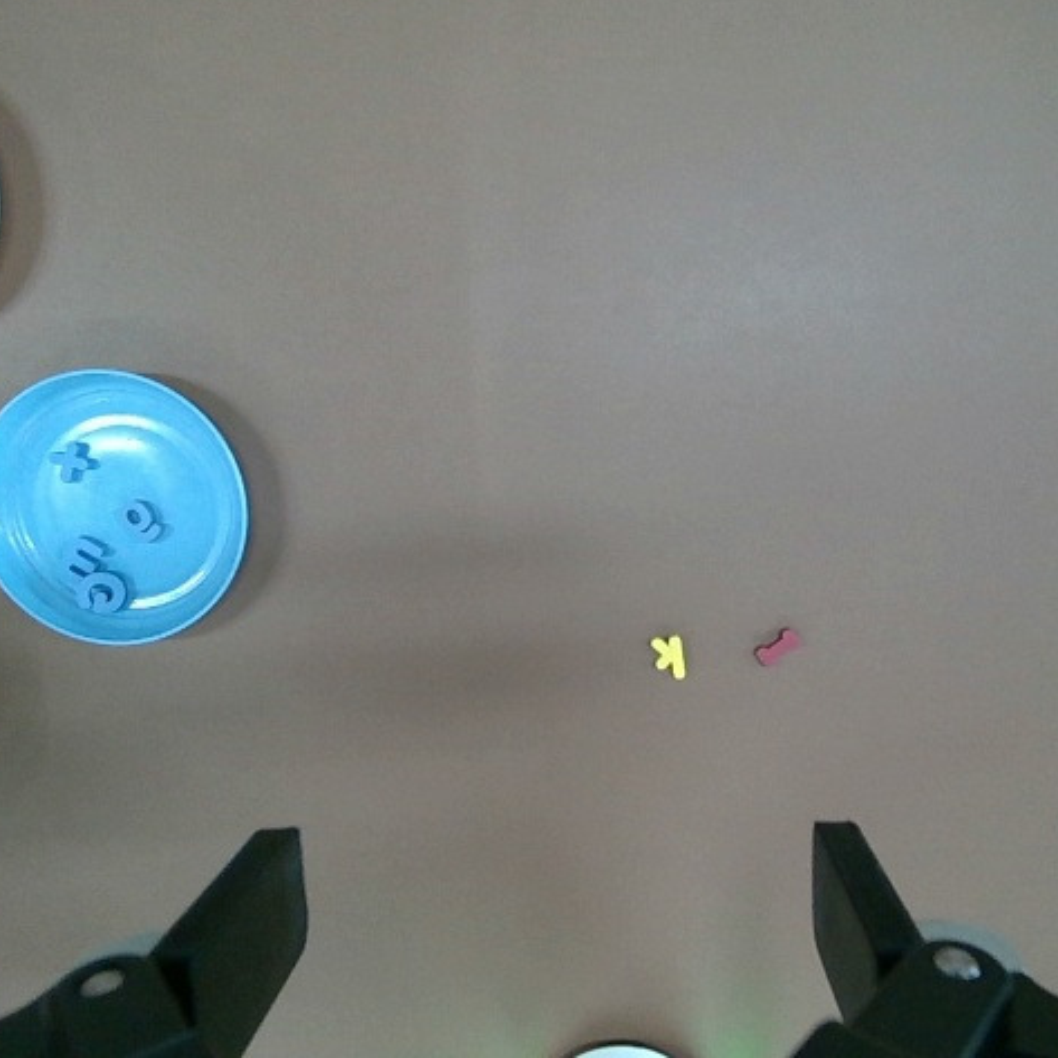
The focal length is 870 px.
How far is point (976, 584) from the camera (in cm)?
65.2
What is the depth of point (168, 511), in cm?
63.1
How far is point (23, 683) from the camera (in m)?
0.660
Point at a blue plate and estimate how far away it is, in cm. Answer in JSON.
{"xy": [106, 486], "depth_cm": 62.9}
